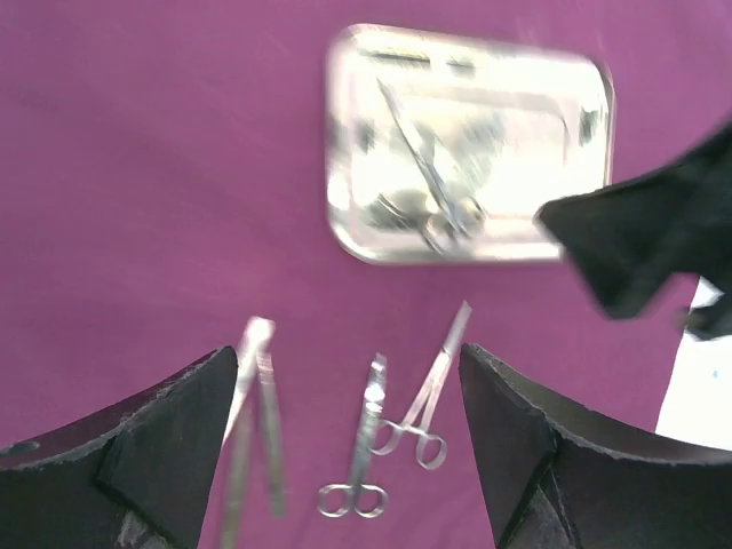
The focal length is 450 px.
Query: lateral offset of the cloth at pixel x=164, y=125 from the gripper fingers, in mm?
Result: left by 121
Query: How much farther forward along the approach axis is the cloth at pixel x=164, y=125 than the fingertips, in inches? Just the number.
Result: 6.9
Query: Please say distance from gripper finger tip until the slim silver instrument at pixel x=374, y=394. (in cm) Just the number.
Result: 20.9
